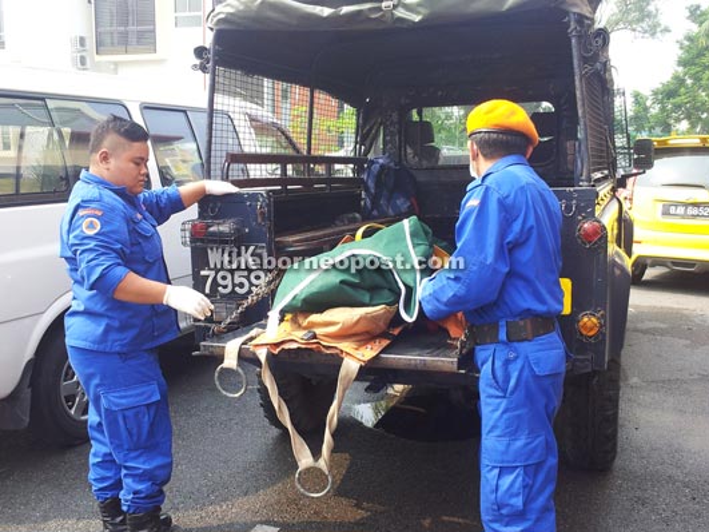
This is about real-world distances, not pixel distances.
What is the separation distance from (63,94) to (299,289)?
7.35 ft

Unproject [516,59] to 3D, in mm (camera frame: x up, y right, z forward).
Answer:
(1439, 1126, 4534)

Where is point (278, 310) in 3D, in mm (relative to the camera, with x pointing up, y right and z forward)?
(-189, -321, 2726)

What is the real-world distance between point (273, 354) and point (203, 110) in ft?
10.6

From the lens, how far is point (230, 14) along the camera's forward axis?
3.08 metres

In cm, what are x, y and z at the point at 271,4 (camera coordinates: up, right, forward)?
(121, -39, 300)

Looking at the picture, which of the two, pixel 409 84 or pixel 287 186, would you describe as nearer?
pixel 287 186

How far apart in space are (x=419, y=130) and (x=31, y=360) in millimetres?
3106

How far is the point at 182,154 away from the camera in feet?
16.0

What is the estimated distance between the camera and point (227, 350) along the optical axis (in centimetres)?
261

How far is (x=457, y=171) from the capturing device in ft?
15.9

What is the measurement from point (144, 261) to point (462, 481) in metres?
1.95

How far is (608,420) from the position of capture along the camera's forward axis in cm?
322

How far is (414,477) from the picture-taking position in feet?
11.2

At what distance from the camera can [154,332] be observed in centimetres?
279

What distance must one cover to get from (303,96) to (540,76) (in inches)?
65.8

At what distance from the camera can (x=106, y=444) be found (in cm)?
280

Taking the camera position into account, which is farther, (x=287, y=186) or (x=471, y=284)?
(x=287, y=186)

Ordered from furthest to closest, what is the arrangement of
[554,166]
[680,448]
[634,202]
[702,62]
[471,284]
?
[702,62] > [634,202] > [554,166] > [680,448] > [471,284]

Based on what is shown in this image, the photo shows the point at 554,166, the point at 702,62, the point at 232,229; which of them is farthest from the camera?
the point at 702,62

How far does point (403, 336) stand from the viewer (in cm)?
278

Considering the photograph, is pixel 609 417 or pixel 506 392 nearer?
pixel 506 392

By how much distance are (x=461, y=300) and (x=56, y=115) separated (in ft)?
9.26
